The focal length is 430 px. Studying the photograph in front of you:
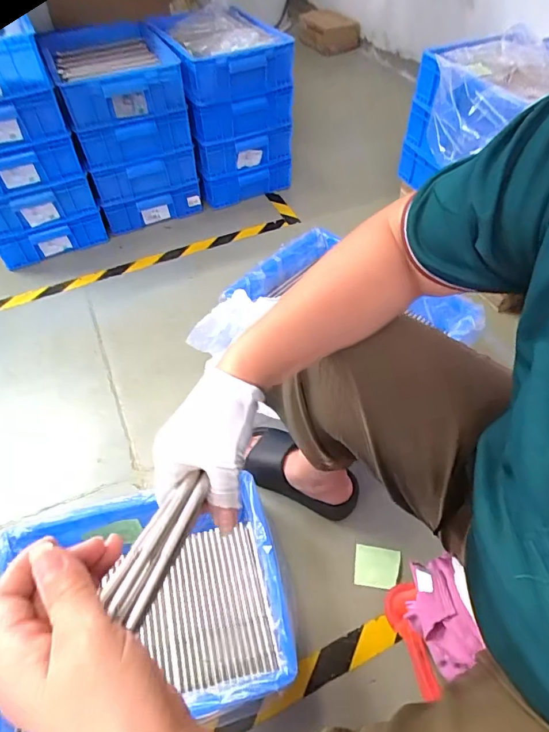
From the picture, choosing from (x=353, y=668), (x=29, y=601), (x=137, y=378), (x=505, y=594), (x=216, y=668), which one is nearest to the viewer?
(x=29, y=601)

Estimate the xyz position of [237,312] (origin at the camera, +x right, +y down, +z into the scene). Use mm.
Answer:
(-70, -102, 825)

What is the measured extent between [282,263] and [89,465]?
0.565 metres

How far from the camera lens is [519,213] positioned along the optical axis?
0.849 feet

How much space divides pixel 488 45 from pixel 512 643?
49.45 inches

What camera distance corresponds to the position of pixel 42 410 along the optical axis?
94.9 centimetres

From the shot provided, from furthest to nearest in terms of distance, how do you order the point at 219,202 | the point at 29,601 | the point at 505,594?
1. the point at 219,202
2. the point at 505,594
3. the point at 29,601

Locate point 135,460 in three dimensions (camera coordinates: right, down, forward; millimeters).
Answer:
(-276, 188, 861)

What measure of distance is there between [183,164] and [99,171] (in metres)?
0.222

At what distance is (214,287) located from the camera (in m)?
1.153

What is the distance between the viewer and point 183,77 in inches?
39.55

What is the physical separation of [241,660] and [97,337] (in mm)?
735

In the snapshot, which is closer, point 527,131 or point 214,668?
point 527,131

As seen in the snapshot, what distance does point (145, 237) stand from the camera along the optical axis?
4.152ft

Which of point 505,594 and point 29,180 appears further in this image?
point 29,180

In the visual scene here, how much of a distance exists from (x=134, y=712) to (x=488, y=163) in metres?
0.355

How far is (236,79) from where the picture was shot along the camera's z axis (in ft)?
3.487

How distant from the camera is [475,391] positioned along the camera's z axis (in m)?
0.460

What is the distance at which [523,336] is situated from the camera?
0.898ft

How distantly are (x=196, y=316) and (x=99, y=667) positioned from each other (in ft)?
2.933

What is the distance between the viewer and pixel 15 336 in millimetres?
1030

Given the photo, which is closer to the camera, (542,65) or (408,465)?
(408,465)

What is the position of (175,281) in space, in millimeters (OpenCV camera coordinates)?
(-257, -221, 1131)
